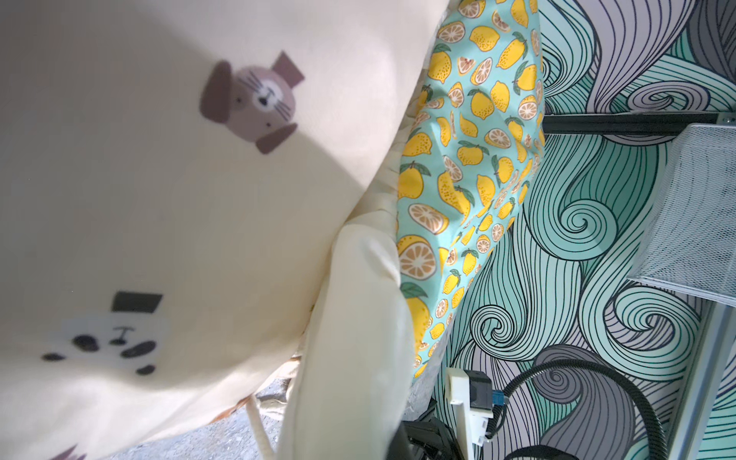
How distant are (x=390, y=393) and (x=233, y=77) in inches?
3.58

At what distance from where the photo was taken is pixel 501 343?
0.636 m

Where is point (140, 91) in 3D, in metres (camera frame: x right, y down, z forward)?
(-0.050, -0.029, 0.057)

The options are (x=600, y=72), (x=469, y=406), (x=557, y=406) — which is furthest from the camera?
(x=557, y=406)

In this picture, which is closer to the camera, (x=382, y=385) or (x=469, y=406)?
(x=382, y=385)

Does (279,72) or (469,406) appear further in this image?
(469,406)

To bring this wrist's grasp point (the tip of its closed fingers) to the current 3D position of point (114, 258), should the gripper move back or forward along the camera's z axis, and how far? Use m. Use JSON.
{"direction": "back", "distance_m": 0.026}

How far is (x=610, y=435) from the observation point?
1.669 feet

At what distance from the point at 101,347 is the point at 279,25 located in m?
0.099

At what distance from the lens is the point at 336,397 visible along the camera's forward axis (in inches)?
2.93

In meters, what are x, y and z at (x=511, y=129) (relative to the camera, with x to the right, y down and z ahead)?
(0.130, -0.084, 0.227)

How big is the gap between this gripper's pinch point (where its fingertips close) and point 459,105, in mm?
193

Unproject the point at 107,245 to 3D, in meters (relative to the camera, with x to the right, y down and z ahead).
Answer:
(-0.067, 0.003, 0.067)

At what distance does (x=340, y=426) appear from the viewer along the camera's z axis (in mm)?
68

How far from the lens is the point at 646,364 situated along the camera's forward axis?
49.3 centimetres

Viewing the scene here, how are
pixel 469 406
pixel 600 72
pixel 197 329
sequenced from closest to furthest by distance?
pixel 197 329 → pixel 469 406 → pixel 600 72

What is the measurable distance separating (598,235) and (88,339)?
756mm

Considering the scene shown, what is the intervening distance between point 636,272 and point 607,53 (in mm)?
386

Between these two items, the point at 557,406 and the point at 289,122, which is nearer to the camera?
the point at 289,122

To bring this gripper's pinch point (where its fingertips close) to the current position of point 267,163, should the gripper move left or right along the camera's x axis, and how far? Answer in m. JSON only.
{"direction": "left", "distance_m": 0.030}

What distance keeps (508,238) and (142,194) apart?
72.7 centimetres

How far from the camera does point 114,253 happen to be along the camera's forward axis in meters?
0.069

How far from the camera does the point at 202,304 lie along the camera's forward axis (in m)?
0.092

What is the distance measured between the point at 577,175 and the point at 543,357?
1.299ft

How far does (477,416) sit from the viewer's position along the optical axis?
0.933 feet

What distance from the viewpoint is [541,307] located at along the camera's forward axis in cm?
59.7

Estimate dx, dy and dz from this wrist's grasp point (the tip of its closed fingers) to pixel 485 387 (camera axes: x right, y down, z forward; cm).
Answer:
(13.7, 11.4, 19.5)
